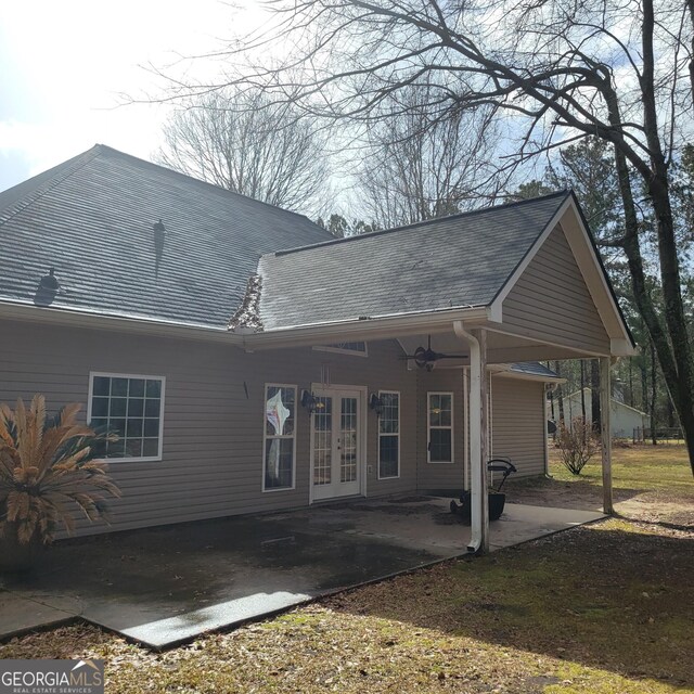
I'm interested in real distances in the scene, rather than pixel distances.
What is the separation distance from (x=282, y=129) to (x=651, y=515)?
8890mm

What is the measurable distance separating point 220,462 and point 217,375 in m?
1.28

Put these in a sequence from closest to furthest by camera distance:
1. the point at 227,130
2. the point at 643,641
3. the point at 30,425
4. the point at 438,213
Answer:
the point at 643,641 < the point at 30,425 < the point at 438,213 < the point at 227,130

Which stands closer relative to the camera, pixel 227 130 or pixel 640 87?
pixel 640 87

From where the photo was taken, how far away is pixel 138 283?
8.45m

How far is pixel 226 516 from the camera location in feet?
29.7

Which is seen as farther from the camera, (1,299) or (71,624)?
(1,299)

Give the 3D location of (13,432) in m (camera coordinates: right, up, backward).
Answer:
(-3.35, -0.85, -6.15)

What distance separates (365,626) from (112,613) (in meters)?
1.98

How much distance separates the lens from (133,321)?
7.38 m

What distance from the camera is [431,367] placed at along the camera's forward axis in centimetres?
1113

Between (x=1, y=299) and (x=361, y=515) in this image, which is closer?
(x=1, y=299)

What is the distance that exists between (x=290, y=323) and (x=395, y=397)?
4.58 meters

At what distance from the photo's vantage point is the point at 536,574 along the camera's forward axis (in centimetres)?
645

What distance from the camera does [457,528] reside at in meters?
8.83

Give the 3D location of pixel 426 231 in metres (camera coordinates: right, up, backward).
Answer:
(1.29, 1.87, -9.93)

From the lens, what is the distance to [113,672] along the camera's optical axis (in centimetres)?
376

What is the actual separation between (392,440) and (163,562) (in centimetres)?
654

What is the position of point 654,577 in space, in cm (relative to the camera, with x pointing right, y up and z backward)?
(328, -246, -654)

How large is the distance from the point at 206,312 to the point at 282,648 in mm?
5502

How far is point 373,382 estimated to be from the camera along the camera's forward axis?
11.8 m

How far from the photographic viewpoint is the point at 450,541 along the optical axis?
7.86 metres

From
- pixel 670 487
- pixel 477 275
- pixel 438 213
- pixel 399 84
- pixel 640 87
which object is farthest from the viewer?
pixel 438 213
